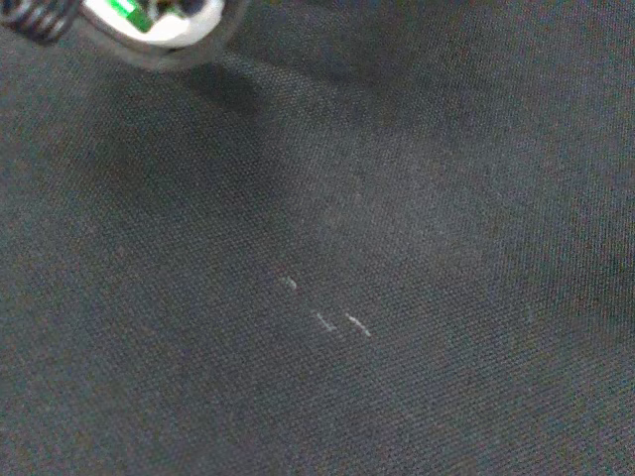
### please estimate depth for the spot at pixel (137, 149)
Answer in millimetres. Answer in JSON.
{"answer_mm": 120}

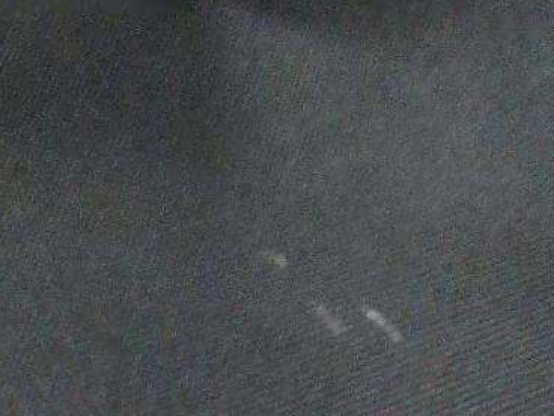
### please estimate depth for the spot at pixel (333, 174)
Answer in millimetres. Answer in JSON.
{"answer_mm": 118}

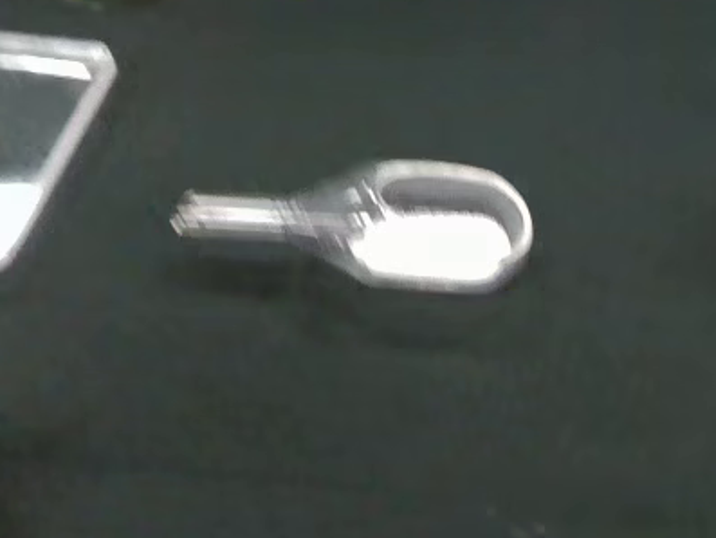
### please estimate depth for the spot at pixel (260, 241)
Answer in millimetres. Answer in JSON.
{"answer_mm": 342}

